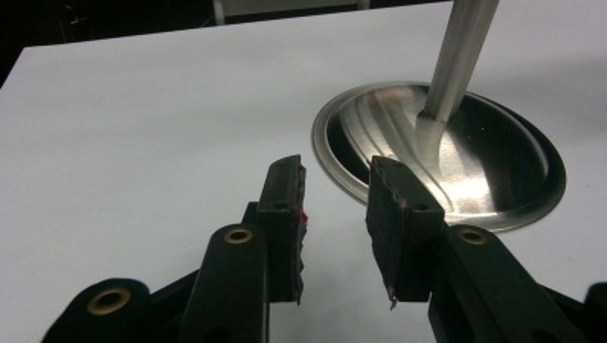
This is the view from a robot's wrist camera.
Depth estimate for the point at column 446, row 205, please.
a: 66.4 centimeters
b: 16.3 centimeters
c: 26.0 centimeters
d: 41.6 centimeters
b
The point at column 446, row 198 to the point at column 549, row 52, how far?
a: 25.7 centimeters
b: 37.2 centimeters
a
Camera-to-point at column 296, row 241 range?
a: 7.8 centimeters
b: 4.7 centimeters
a
Is the separation between the point at column 298, row 108 and the camera under 10 centimeters?
a: No
b: Yes
a
I need to know which of the point at column 549, row 52 and the point at column 195, row 180 is farther from the camera.
a: the point at column 195, row 180
b: the point at column 549, row 52
b
the depth at the point at column 339, row 137?
a: 20.2 centimeters
b: 43.1 centimeters
c: 91.7 centimeters
d: 9.5 centimeters
a
